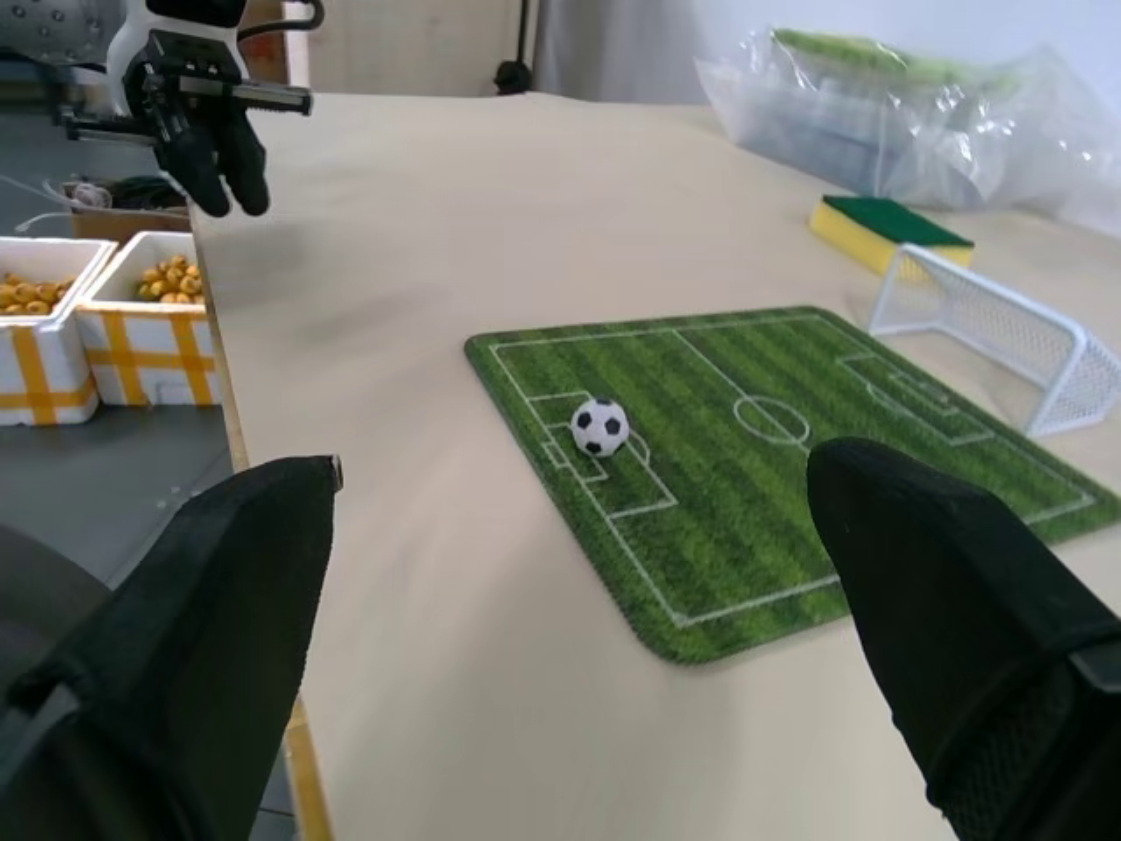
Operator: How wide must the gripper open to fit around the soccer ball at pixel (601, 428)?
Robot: Approximately 2.2 cm
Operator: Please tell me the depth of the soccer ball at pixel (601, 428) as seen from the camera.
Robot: Approximately 26.7 cm
